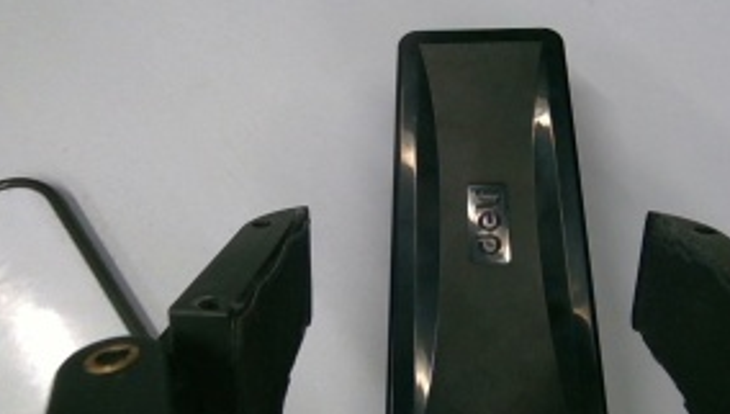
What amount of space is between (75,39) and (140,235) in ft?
0.29

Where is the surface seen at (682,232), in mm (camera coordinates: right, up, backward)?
(50, -4, -84)

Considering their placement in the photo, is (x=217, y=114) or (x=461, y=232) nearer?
(x=461, y=232)

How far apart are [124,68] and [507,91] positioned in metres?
0.14

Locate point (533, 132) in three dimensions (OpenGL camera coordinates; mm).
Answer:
(45, 20, -146)

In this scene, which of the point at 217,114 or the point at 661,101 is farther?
the point at 217,114

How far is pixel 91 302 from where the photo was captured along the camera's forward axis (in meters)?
0.17

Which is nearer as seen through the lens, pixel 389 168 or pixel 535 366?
pixel 535 366

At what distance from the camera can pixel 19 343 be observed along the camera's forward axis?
0.17m

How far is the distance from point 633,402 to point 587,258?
45mm

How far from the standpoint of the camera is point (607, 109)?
0.18m

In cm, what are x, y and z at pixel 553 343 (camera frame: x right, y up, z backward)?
(4.3, -3.1, -12.3)

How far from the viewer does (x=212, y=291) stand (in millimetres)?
75

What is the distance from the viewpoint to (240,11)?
0.21 meters

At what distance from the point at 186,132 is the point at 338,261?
72 mm

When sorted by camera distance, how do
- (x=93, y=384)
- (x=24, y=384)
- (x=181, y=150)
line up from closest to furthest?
(x=93, y=384) < (x=24, y=384) < (x=181, y=150)

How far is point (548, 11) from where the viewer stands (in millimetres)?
197

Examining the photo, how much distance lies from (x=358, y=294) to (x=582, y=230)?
6.6 cm

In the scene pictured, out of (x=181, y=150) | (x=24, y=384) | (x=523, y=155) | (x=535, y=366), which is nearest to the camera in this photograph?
(x=535, y=366)

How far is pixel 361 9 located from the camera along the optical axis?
20.8 cm

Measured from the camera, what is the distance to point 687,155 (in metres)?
0.17

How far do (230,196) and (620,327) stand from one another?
0.12 metres

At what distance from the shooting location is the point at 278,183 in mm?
182
